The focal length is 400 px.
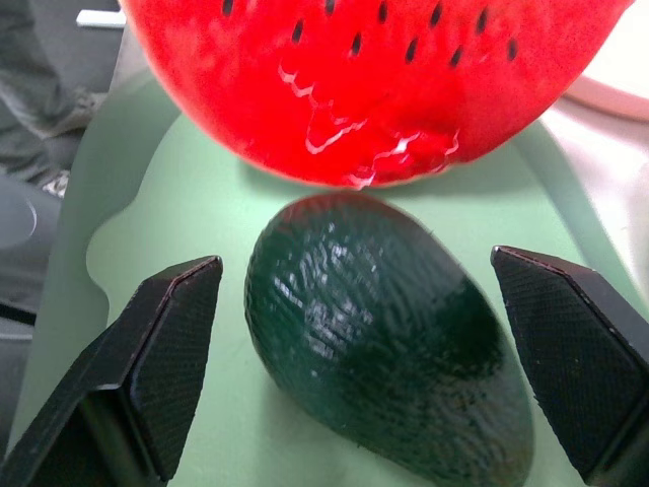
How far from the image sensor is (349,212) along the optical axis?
105 millimetres

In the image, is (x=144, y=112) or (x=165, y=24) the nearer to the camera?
(x=165, y=24)

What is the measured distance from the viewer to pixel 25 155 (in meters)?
0.917

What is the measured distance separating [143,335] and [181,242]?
7.9 centimetres

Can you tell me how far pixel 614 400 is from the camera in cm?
6.2

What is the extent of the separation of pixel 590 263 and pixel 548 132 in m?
0.067

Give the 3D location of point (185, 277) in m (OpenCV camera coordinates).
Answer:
(-0.027, 0.007, 0.079)

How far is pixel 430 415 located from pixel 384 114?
0.093 m

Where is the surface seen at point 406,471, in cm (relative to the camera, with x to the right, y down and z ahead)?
(2.3, 5.9, 10.3)

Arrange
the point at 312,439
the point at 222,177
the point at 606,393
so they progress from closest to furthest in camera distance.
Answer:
the point at 606,393, the point at 312,439, the point at 222,177

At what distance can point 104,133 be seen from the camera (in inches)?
6.18

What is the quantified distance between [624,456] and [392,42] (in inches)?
4.37

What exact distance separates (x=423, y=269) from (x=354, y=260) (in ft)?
0.056

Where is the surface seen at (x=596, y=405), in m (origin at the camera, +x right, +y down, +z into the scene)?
(0.046, 0.027, 0.065)

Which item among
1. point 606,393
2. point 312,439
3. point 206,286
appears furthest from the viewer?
point 312,439

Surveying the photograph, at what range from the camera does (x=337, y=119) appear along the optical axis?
13.2cm

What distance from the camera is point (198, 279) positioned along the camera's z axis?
8.3cm

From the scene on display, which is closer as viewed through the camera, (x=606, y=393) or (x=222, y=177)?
(x=606, y=393)

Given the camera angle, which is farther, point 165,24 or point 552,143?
point 552,143

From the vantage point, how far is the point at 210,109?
0.422 ft

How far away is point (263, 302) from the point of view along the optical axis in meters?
0.097

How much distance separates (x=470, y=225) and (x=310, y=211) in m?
0.075

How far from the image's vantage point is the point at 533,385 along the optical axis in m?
0.083
